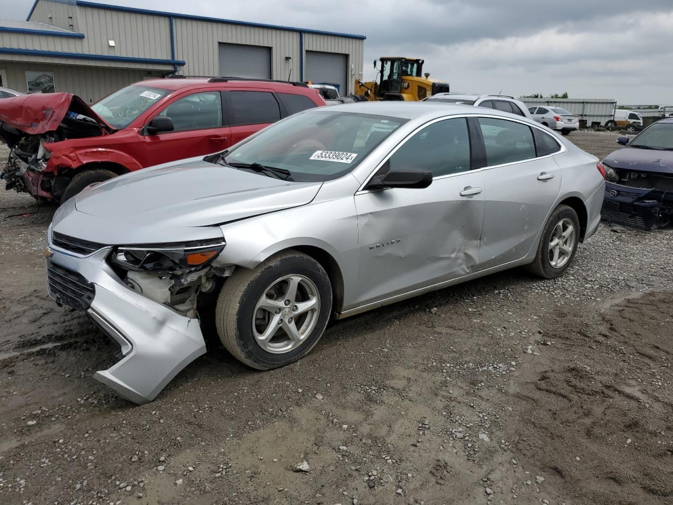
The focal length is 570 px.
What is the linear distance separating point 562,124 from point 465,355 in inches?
1102

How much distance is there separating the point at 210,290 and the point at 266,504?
129cm

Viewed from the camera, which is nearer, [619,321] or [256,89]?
[619,321]

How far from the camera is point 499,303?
4.95 metres

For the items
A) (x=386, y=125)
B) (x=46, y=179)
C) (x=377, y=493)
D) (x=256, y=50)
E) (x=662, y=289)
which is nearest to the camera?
(x=377, y=493)

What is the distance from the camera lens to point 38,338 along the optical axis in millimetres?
3912

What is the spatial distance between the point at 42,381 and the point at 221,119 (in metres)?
4.56

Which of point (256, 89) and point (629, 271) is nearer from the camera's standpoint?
point (629, 271)

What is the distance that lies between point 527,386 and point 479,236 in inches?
53.5

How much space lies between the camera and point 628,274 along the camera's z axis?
5.89 m

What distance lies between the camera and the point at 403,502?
8.32 feet

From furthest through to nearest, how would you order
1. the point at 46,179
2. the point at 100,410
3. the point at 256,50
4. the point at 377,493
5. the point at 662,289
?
the point at 256,50
the point at 46,179
the point at 662,289
the point at 100,410
the point at 377,493

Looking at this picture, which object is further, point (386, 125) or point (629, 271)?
point (629, 271)

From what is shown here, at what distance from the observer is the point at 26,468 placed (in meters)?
2.65

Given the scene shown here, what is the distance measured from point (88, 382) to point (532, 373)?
9.18 feet

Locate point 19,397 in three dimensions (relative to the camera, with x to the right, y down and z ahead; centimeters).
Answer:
(-180, 82, 324)

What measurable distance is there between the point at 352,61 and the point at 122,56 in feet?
46.2

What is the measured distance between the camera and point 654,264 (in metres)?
6.30

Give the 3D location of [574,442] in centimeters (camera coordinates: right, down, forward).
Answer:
(126, 100, 301)

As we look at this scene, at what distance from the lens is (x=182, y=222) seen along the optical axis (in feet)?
10.4

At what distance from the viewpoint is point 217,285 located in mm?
3447

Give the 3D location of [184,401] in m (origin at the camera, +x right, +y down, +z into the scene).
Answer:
(-0.86, 0.84, 3.22)

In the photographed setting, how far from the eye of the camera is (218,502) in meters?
2.48
